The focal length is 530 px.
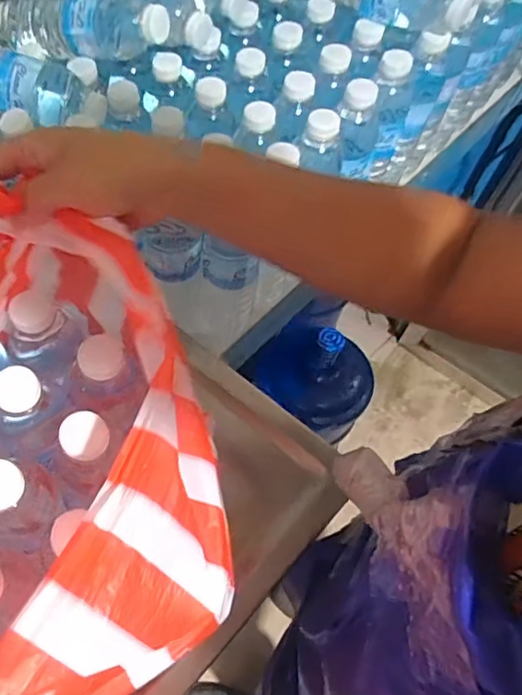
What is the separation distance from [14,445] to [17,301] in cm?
11.5

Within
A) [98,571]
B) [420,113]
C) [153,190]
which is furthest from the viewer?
[420,113]

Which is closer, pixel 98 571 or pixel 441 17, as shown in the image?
pixel 98 571

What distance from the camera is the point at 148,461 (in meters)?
0.266

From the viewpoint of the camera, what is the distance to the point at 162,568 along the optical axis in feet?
0.827

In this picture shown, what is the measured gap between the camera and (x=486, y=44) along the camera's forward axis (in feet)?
2.453

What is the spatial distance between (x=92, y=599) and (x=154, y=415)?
97 millimetres

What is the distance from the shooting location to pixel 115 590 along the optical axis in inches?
9.11

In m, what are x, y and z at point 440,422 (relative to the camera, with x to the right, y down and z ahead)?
(0.478, 0.229, 1.610)

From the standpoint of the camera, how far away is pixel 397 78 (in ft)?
2.038

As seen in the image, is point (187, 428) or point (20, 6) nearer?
point (187, 428)

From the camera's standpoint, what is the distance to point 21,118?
518mm

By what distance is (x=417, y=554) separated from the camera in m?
0.260

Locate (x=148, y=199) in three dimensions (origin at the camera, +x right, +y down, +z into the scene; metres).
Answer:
(-0.073, -0.087, 0.326)

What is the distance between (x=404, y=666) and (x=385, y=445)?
1373 millimetres

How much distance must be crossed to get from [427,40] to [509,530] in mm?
566

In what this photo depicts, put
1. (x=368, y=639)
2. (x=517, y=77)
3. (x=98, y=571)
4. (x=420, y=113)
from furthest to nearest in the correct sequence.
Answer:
(x=517, y=77), (x=420, y=113), (x=368, y=639), (x=98, y=571)

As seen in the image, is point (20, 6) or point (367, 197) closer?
point (367, 197)

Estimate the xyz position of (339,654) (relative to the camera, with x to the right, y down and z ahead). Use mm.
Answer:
(41, 179, 303)

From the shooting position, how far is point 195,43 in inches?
23.31

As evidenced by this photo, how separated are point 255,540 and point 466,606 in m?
0.313

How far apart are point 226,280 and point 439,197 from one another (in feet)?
0.741

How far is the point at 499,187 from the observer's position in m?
1.227
